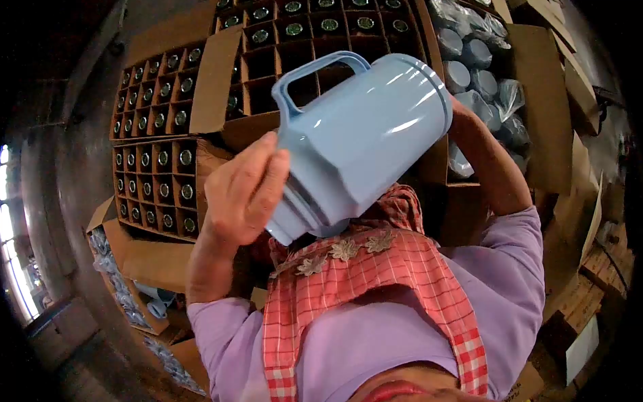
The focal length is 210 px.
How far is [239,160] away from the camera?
0.165m

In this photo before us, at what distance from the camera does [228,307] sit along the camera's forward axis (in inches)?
9.86

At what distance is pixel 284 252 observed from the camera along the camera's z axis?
1.402ft

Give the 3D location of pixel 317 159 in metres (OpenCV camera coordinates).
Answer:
(-0.003, -0.033, 0.169)

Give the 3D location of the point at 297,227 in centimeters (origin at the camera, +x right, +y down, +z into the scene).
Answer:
(-2.2, 2.5, 19.8)

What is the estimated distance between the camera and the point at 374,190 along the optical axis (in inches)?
7.66

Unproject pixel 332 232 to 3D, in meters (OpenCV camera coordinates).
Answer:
(0.020, 0.055, 0.368)

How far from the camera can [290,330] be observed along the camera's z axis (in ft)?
0.649

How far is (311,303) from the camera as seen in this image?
213mm

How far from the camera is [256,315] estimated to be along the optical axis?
23.7 centimetres

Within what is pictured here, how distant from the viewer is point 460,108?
21.6 centimetres

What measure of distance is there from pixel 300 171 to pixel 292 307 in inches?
6.30

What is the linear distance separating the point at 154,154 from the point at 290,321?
29.95 inches

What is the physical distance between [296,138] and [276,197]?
0.053 metres

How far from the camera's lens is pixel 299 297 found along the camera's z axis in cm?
22.3
